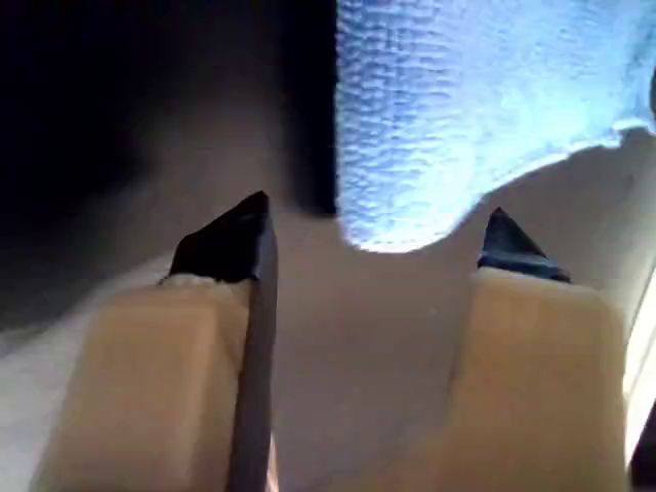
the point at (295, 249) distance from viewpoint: 17.4cm
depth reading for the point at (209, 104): 14.1cm
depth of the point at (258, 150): 15.4cm
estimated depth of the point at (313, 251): 17.8cm
